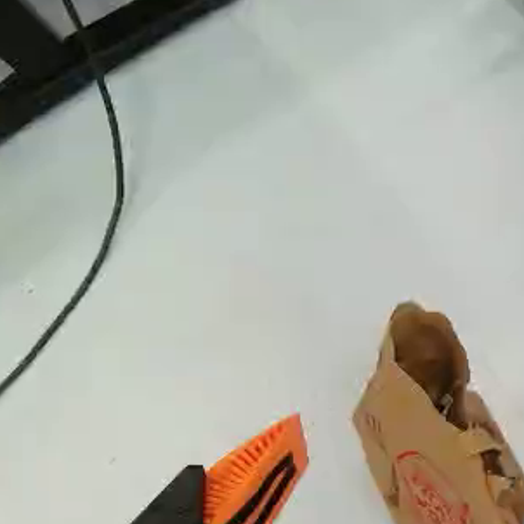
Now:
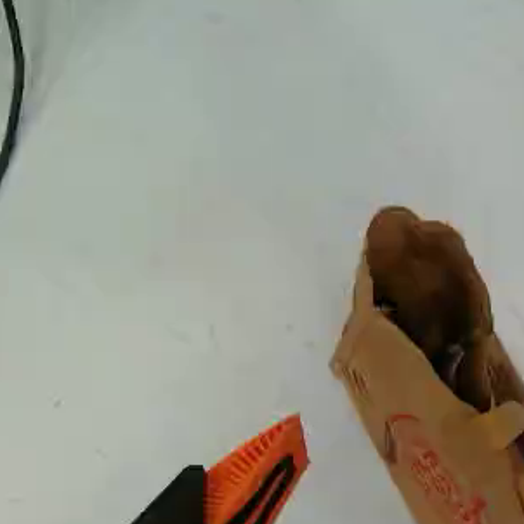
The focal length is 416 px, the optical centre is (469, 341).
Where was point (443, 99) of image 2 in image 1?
[439, 225]
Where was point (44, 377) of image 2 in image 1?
[103, 440]
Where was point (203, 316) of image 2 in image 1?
[244, 388]
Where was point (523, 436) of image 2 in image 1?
[495, 452]
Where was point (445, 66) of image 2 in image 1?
[440, 202]
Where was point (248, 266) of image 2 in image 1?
[284, 348]
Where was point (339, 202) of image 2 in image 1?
[359, 298]
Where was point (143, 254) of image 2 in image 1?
[200, 339]
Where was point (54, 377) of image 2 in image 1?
[112, 440]
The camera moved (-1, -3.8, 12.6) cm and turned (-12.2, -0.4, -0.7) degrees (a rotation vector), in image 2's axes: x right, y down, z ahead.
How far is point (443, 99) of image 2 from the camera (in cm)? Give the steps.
Match in image 1: (439, 225)
Lens distortion: small
Without the rotation = (439, 225) rotated by (12.2, 0.4, 0.7) degrees = (442, 122)
Parallax in y = 122 - 99 = 23 px
Pixels from centre = 122 - 341 = -219 px
Depth = (focal length * move down - pixels from centre * move ahead) / parallax = (416 * (-3.8) - (-219) * 12.6) / 23 = (-1580.8 - (-2759.4)) / 23 = 1178.6 / 23 = 51.2 cm
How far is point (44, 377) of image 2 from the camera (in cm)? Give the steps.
Match in image 1: (103, 440)
Lens distortion: too large to triangulate
Depth: about 52.8 cm
